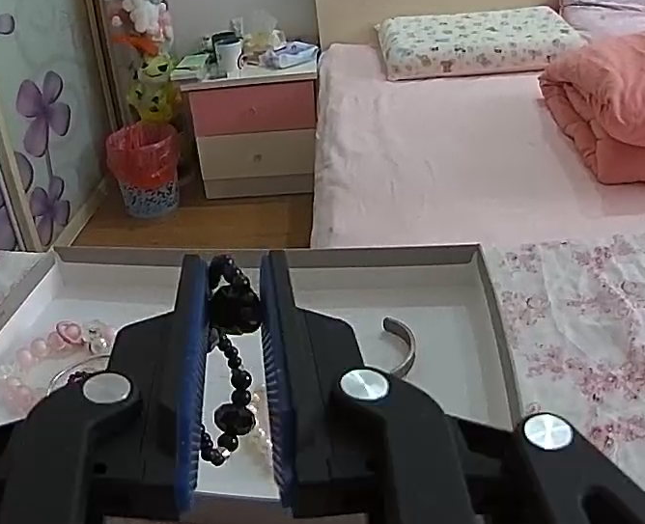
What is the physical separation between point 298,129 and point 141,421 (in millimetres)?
1957

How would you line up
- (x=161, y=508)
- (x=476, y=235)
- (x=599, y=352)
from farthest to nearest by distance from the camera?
(x=476, y=235) > (x=599, y=352) > (x=161, y=508)

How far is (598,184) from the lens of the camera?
3.705 ft

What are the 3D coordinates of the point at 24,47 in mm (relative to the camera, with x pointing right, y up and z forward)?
(-918, 636, 1586)

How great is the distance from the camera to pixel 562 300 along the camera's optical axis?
1.304ft

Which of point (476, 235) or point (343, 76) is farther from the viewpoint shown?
point (343, 76)

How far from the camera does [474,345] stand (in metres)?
0.37

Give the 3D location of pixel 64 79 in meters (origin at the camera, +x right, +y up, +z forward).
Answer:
(-0.898, 0.615, 1.865)

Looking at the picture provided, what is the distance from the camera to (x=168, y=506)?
72 mm

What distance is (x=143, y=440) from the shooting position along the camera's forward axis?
7.6 centimetres

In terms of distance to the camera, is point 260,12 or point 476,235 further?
point 260,12

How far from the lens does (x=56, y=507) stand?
60mm

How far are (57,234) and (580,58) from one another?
5.393 feet

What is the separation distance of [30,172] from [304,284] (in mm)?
1543

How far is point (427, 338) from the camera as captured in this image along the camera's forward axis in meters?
0.38

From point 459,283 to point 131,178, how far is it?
1.76 m

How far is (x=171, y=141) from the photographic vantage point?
1.99 metres
